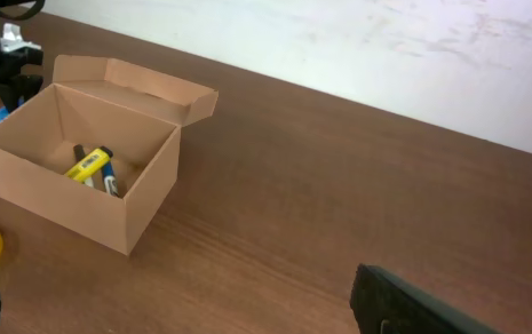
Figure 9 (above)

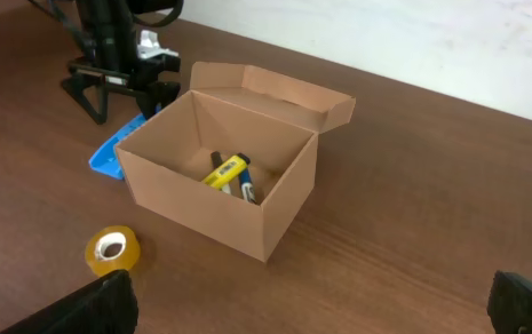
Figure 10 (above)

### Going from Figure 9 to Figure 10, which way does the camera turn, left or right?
left

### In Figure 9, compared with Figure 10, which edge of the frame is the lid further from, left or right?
right

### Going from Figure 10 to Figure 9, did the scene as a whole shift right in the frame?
no

